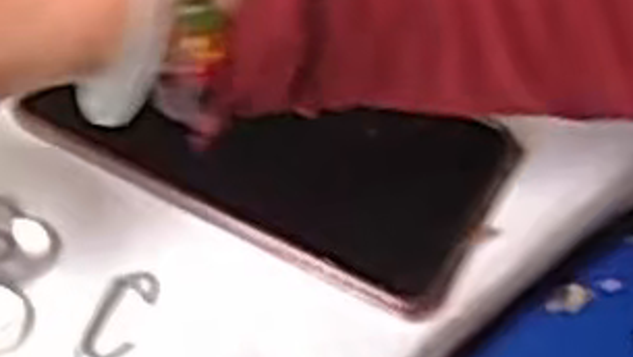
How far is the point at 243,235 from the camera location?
0.481 metres

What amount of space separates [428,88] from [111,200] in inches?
5.30

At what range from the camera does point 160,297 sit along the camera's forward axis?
47.6cm

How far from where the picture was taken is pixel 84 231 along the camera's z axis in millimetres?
489

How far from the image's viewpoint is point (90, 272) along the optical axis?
479 mm

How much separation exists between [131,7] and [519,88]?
0.418 feet

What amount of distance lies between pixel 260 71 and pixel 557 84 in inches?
3.86

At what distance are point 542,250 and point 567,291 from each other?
4.9cm

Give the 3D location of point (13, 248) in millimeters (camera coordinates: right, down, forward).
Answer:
(-104, 24, 479)

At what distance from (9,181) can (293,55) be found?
15.4 cm

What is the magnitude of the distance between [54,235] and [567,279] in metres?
0.192

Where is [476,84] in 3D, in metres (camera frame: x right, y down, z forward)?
(0.047, -0.028, 0.423)

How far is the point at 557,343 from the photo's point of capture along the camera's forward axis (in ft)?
1.715

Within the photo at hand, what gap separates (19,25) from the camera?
0.350 metres

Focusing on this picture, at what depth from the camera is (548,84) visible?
43.0 centimetres

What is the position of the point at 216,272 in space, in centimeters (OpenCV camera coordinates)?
(-3.4, 3.2, 47.8)

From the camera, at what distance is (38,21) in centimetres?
35.2

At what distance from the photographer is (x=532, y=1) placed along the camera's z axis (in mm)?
404
